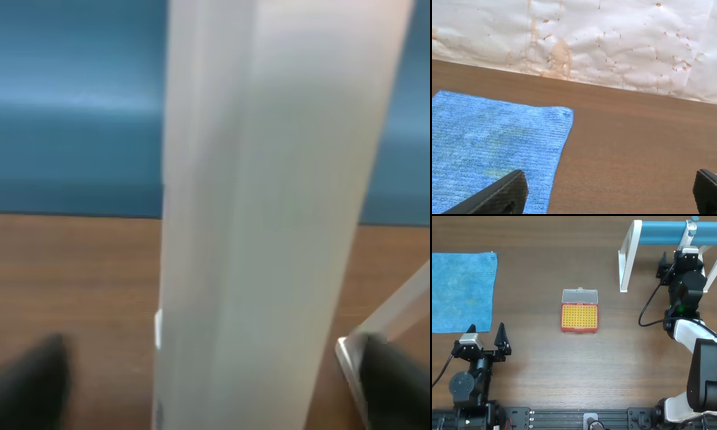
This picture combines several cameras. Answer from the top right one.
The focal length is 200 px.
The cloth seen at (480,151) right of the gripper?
no
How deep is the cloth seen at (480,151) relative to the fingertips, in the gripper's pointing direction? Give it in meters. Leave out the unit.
0.168
